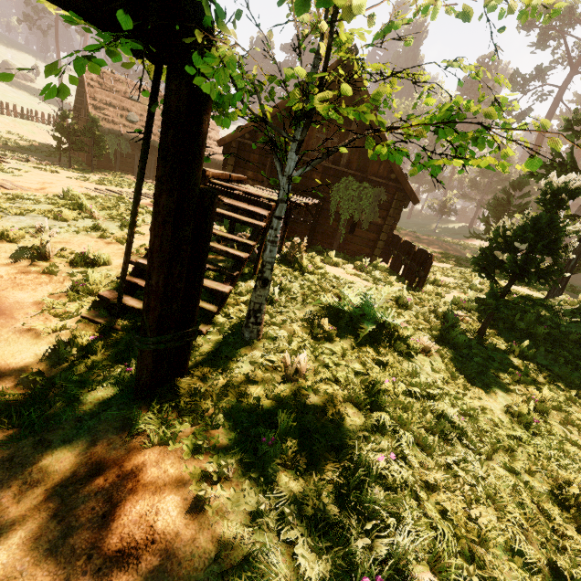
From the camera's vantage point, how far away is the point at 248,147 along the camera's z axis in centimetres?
1328

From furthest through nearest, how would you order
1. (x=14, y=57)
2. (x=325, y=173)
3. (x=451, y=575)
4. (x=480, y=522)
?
1. (x=14, y=57)
2. (x=325, y=173)
3. (x=480, y=522)
4. (x=451, y=575)

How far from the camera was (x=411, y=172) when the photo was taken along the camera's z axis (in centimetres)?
286

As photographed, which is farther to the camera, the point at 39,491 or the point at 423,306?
the point at 423,306

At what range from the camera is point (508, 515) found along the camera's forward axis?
8.70 ft

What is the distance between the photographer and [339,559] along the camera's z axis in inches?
81.0

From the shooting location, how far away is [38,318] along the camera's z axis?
4.06 metres

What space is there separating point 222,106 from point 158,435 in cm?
304

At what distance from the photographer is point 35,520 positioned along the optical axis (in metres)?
1.98

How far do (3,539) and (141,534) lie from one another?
2.68 ft

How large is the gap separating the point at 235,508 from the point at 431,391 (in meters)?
2.92

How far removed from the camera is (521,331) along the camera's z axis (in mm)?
7388

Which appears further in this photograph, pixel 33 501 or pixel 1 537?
pixel 33 501

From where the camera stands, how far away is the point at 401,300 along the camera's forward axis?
673 cm

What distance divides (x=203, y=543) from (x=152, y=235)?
2322 millimetres

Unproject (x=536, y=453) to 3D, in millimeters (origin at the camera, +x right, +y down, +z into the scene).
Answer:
(3008, 1989, 3551)

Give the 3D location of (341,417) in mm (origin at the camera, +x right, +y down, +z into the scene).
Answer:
(557, 1392, 3189)

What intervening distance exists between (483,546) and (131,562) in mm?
2677

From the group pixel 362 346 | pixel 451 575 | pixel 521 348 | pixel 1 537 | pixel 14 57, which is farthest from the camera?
pixel 14 57

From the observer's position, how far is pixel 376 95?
253 centimetres

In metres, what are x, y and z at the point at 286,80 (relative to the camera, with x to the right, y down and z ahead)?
(-0.03, -1.89, 2.64)

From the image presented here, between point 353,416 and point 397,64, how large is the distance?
308 feet
